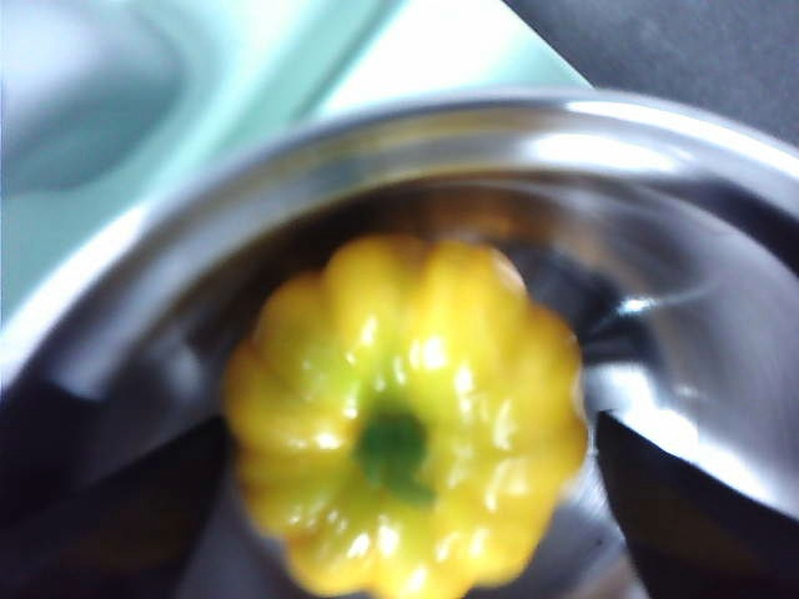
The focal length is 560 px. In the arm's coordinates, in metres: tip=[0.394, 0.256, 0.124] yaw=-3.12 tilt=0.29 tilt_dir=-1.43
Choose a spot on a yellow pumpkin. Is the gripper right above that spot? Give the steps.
Yellow pumpkin: at (407, 412)
Spot straight below the gripper: (414, 432)
Gap right in the image ≈ -0.001 m
Gap up in the image ≈ 0.011 m
Image right, in the arm's axes = (cos(yaw), sin(yaw)) = (cos(-3.12), sin(-3.12)) = (-1.000, -0.022)
Image up, in the arm's axes = (-sin(yaw), cos(yaw)) = (0.022, -1.000)
Move = gap right × image right + gap up × image up = -0.001 × (-1.000, -0.022) + 0.011 × (0.022, -1.000) = (0.001, -0.011) m
New position = tip + move = (0.394, 0.256) + (0.001, -0.011) = (0.395, 0.245) m
Length of the move = √(0.001² + (-0.011)²) = 0.011 m
Lined up (within 0.02 m)? 0.011 < 0.02, so yes
